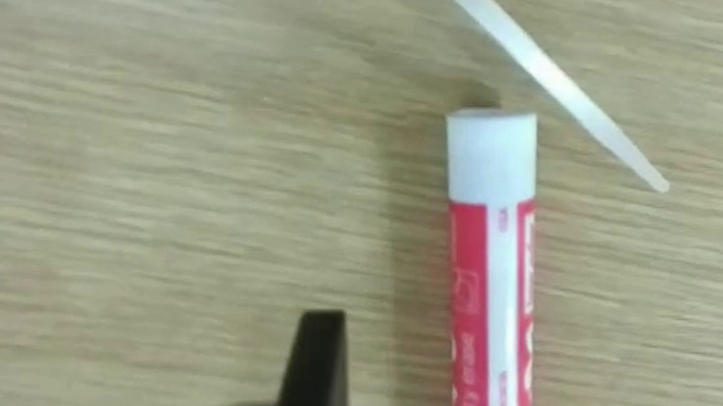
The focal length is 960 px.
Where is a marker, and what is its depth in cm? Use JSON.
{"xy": [493, 135], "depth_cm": 19.2}
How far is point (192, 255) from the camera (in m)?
0.20
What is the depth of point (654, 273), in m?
0.22
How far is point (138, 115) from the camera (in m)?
0.20
